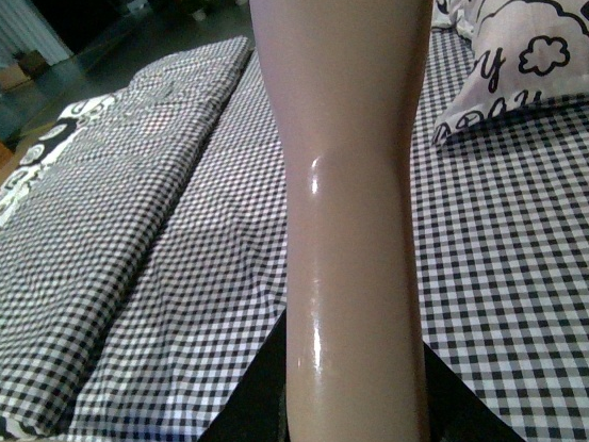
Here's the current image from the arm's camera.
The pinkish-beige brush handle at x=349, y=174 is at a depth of 75 millimetres.
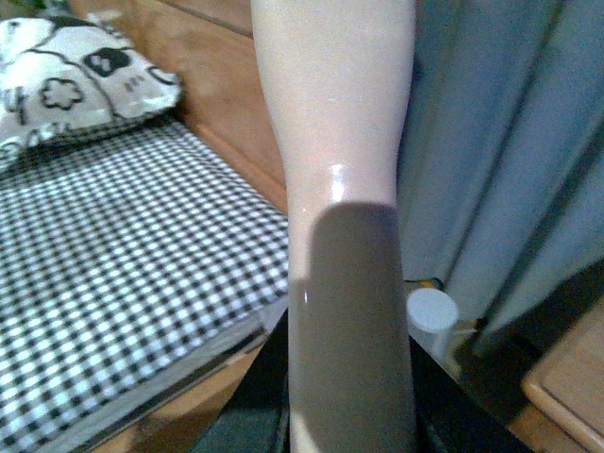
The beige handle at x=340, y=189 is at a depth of 77 millimetres.
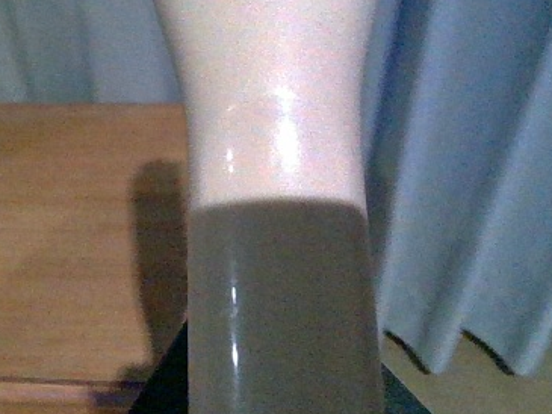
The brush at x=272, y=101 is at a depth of 79 millimetres.
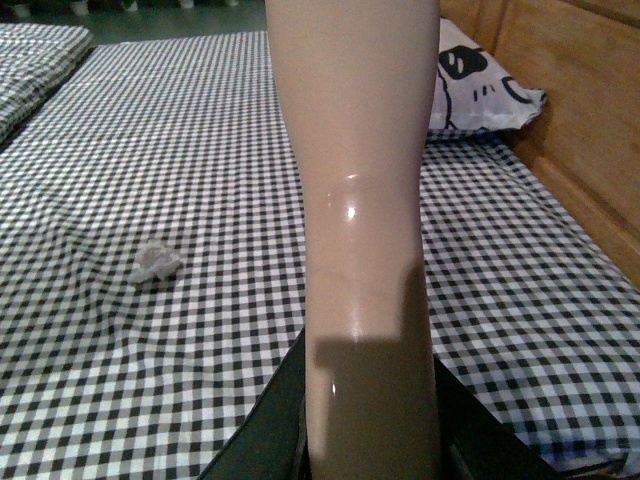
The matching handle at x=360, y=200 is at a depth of 79 millimetres.
